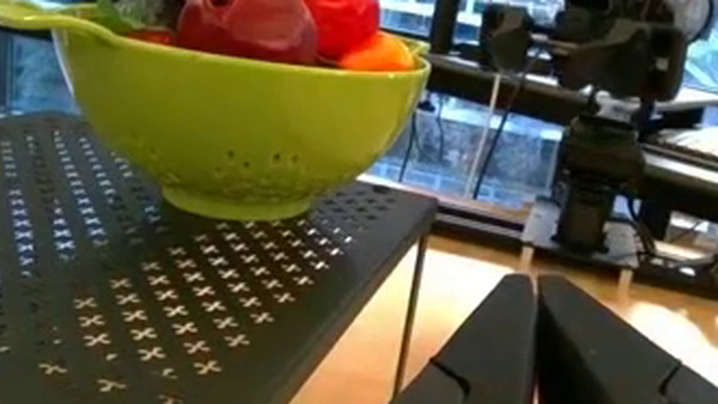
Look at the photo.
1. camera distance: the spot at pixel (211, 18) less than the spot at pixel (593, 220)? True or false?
True.
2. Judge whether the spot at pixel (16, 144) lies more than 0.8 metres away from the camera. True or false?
False.
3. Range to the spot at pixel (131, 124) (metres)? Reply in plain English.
From the viewpoint of this photo, the spot at pixel (131, 124) is 0.257 metres away.
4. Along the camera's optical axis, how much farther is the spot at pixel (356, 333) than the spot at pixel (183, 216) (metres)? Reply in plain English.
Depth-wise, the spot at pixel (356, 333) exceeds the spot at pixel (183, 216) by 0.244 metres.
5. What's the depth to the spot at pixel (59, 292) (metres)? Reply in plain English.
The camera sees the spot at pixel (59, 292) at a depth of 0.221 metres.
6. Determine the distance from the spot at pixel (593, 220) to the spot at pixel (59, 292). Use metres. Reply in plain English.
A straight line from the spot at pixel (593, 220) to the spot at pixel (59, 292) would be 0.613 metres long.
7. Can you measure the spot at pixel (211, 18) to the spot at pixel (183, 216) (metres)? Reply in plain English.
Taking depth into account, the spot at pixel (211, 18) and the spot at pixel (183, 216) are 0.091 metres apart.
